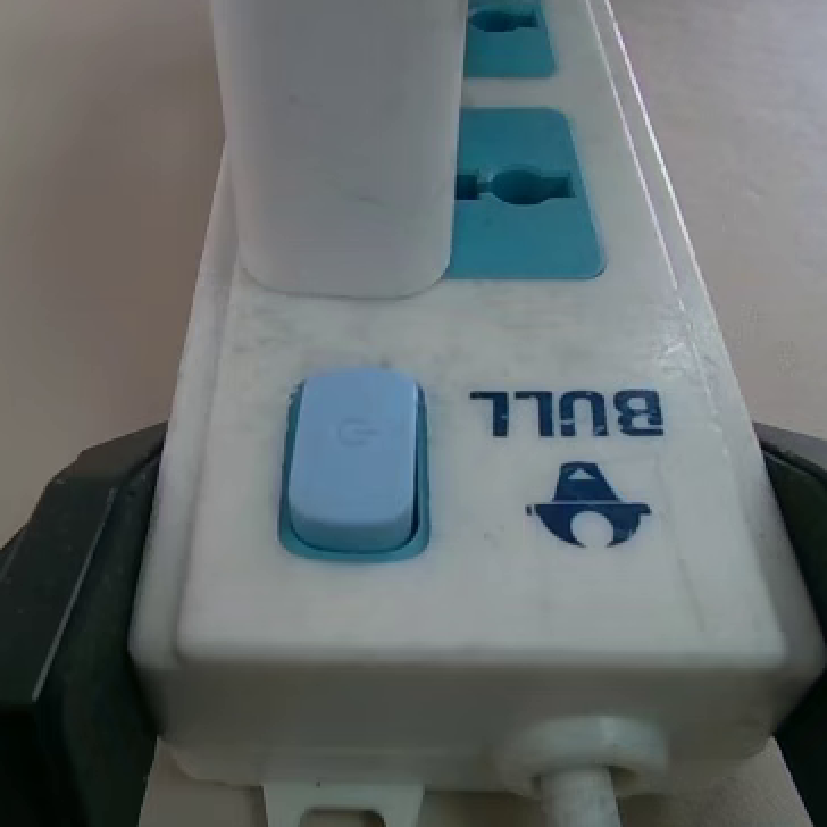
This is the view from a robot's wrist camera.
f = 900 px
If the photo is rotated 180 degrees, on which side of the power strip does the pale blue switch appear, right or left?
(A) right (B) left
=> (A)
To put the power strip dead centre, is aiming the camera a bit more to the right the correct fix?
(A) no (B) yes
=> (B)
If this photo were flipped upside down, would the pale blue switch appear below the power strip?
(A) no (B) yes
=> (B)
